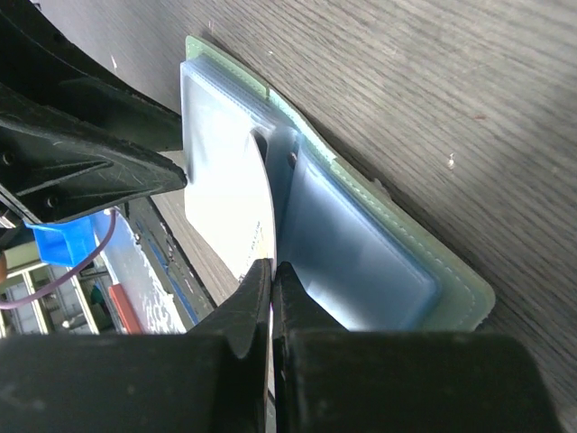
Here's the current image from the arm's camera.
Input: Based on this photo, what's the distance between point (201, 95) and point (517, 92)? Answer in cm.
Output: Roughly 12.1cm.
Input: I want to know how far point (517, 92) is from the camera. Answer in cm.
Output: The camera is 7.7cm from point (517, 92).
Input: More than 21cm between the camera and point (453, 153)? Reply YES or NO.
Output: NO.
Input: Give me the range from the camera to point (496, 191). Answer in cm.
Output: 8.7cm.
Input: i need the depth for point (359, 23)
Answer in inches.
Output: Approximately 4.1in.
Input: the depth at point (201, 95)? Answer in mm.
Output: I'd say 163mm.
